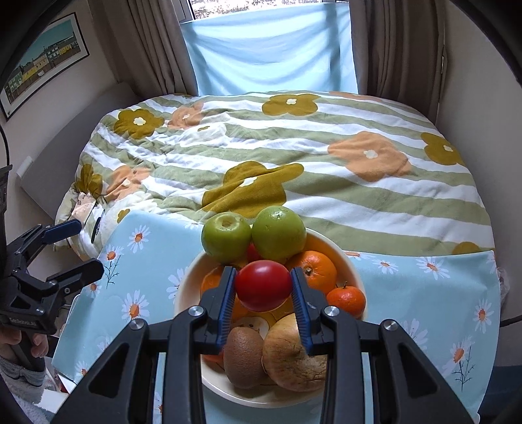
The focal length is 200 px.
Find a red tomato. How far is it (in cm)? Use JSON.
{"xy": [263, 285], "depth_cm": 10.6}
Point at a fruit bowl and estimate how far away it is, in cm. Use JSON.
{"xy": [346, 263], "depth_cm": 19.0}
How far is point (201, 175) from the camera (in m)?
0.660
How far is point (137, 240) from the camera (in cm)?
30.7
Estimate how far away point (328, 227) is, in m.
0.463
